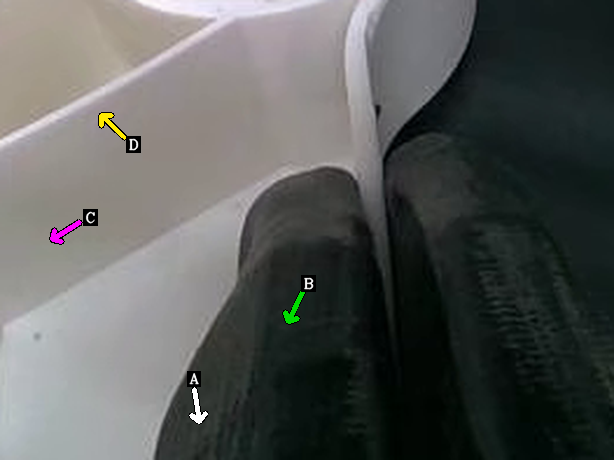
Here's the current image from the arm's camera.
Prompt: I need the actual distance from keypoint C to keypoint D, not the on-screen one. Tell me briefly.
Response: About 23 mm, straight-line.

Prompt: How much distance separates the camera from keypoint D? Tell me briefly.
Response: About 118 mm.

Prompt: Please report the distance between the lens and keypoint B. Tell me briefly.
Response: About 67 mm.

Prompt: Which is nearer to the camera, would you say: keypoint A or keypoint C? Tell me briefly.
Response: Closer: keypoint A

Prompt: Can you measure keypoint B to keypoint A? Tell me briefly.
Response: Best guess: 9 mm.

